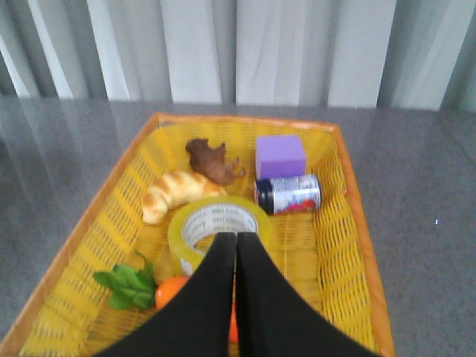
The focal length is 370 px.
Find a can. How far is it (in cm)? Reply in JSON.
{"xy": [280, 195], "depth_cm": 44.3}
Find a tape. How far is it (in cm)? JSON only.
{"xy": [209, 216], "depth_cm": 42.0}
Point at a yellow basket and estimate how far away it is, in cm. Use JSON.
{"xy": [321, 249], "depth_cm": 41.1}
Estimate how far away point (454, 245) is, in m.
0.443
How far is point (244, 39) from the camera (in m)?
0.630
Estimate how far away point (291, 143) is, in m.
0.490
